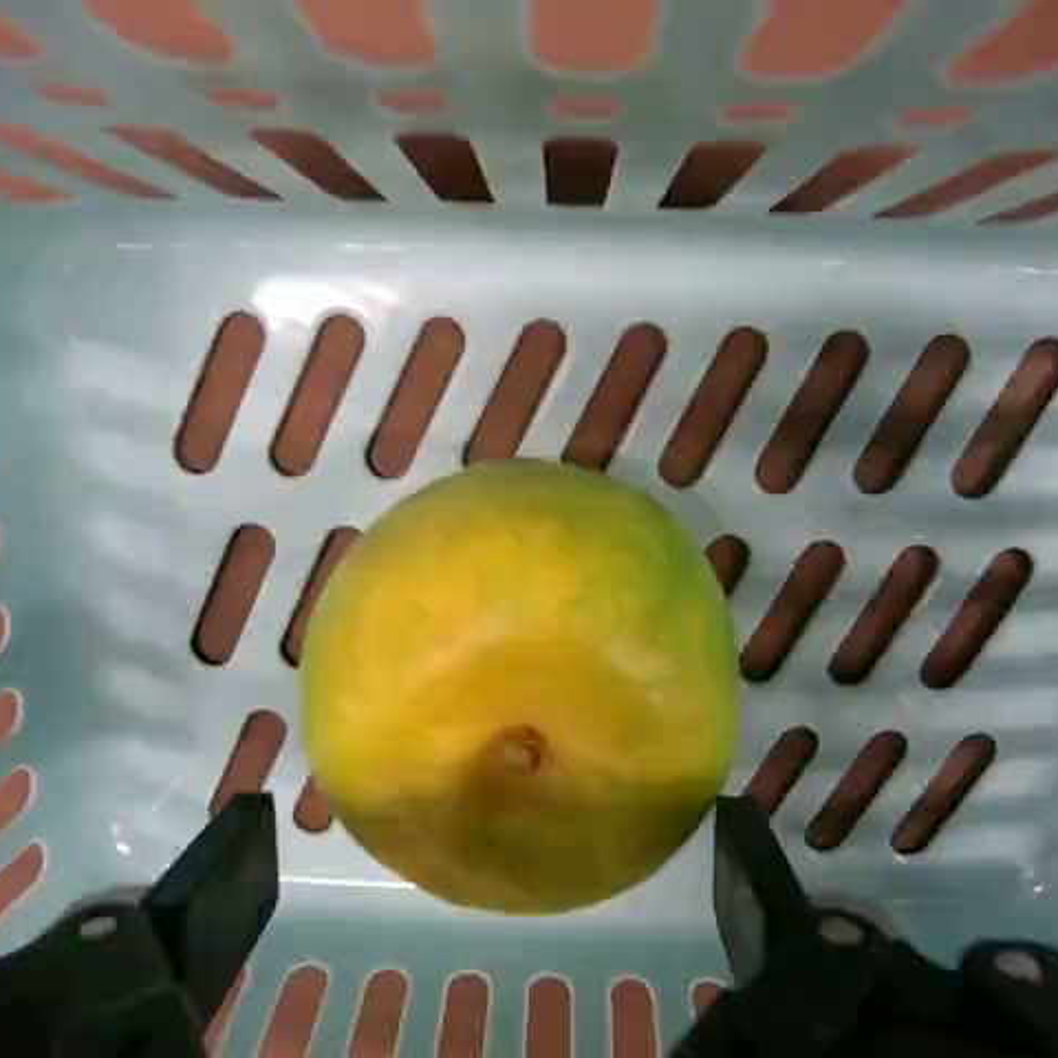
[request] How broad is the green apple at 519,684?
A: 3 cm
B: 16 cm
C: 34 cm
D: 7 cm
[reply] D
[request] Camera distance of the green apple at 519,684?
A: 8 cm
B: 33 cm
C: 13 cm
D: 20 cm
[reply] C
